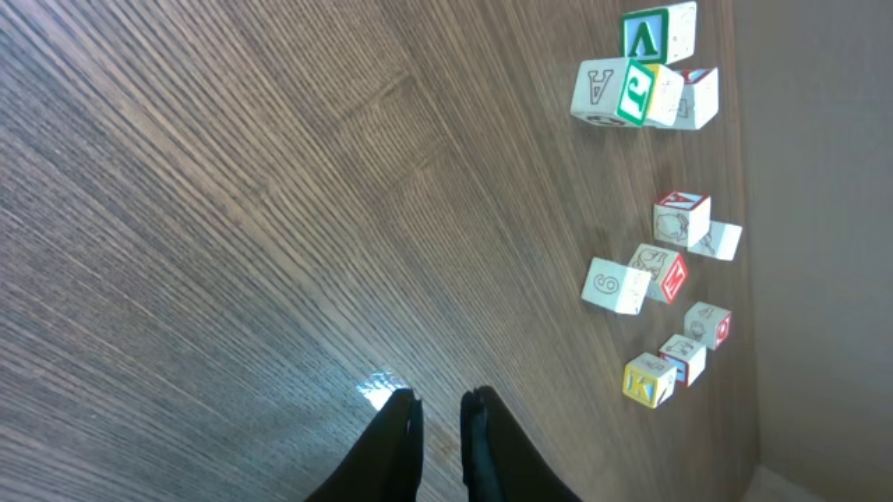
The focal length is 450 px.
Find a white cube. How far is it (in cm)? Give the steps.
Position in the image: (616, 287)
Edges: (587, 279), (643, 295)
Span in pixels = √((643 − 587)² + (295 − 279)²) = 58 px
True span ≈ 3.7 cm
Distance from the camera = focal length × true span / span in pixels = 450 × 3.7 / 58 = 28.7 cm
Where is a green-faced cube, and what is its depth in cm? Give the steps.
Position in the image: (616, 81)
Edges: (575, 84), (649, 98)
Span in pixels = √((649 − 575)² + (98 − 84)²) = 75 px
True span ≈ 4.1 cm
Distance from the camera = focal length × true span / span in pixels = 450 × 4.1 / 75 = 24.6 cm
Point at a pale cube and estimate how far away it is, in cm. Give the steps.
Position in the image: (708, 320)
Edges: (684, 318), (729, 333)
Span in pixels = √((729 − 684)² + (333 − 318)²) = 47 px
True span ≈ 4.3 cm
Distance from the camera = focal length × true span / span in pixels = 450 × 4.3 / 47 = 41.2 cm
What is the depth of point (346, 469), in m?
0.062
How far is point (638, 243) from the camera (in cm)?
34.0
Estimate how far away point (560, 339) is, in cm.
30.7
